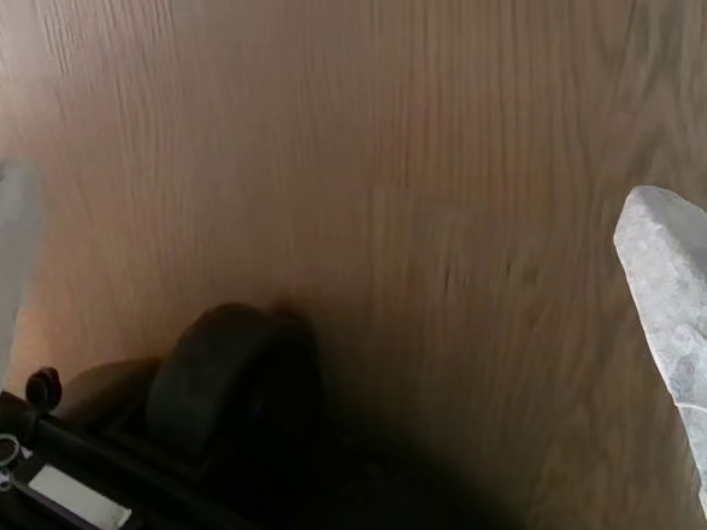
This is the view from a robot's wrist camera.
Depth-wise, of the point at (386,99) and the wheel at (233,392), the nearer is the point at (386,99).
Subtracting the depth of the point at (617,17) from that of the point at (131,310) gives 34 cm.
Between the point at (199,296) and the point at (485,59), the one that comes first in depth is the point at (485,59).
The z-distance from the camera to the point at (241,272) is 56 cm.
